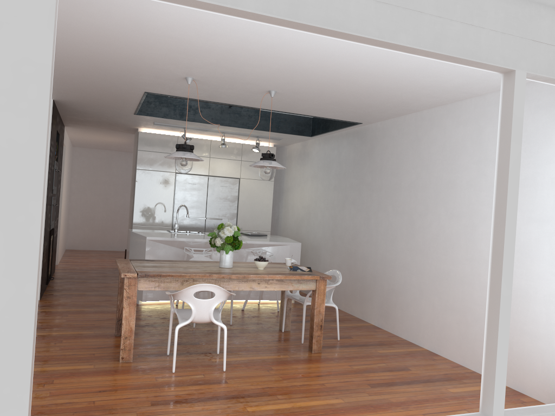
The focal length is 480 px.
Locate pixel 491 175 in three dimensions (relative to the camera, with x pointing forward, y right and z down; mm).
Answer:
(4255, 1898, -286)

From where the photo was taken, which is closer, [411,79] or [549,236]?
[549,236]

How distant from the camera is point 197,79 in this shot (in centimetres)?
454

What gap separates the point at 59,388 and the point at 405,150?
4126 millimetres

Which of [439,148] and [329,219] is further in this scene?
[329,219]

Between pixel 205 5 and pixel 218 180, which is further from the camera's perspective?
pixel 218 180

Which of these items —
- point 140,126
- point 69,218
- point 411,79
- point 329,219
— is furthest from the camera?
point 69,218

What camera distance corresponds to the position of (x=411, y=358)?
4.57 meters

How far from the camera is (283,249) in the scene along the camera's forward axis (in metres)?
6.72

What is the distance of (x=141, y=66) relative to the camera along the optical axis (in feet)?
13.9

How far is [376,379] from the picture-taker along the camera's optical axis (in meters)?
3.91

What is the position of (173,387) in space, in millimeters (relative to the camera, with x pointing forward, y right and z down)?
(3472, -754, 1294)

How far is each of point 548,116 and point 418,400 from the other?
240 centimetres

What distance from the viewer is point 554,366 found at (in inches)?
141

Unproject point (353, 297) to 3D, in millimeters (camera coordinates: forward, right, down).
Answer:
(6330, 1003, 1174)

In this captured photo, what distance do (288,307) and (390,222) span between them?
157 centimetres

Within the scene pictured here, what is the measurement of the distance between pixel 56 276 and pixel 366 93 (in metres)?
5.86

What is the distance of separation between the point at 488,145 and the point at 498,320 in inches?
78.5

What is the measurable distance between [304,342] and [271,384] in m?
1.27

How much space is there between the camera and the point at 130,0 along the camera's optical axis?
284cm

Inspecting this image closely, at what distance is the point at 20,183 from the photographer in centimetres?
194

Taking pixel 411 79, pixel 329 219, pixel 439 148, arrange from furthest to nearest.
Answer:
pixel 329 219 > pixel 439 148 > pixel 411 79

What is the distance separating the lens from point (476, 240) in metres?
4.38
